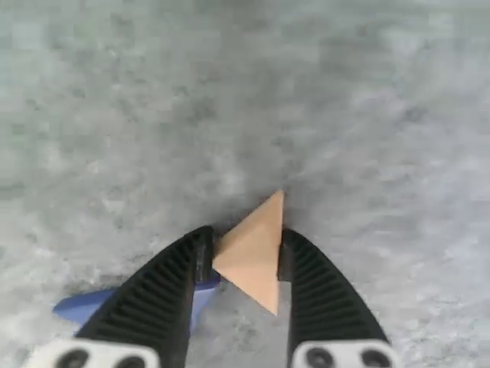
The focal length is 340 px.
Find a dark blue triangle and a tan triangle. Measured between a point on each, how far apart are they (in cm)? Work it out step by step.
Dark blue triangle: pixel (85, 307), depth ≈ 13.3 cm
Tan triangle: pixel (256, 264), depth ≈ 11.6 cm
Offset in the image plane ≈ 6.9 cm
Depth offset = 13.3 - 11.6 = 1.7 cm
Total distance = √(offset in the image plane² + depth offset²) = √(6.9² + 1.7²) = 7.1 cm
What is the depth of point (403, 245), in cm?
12.3
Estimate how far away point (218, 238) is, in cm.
12.2
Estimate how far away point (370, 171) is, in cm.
11.1
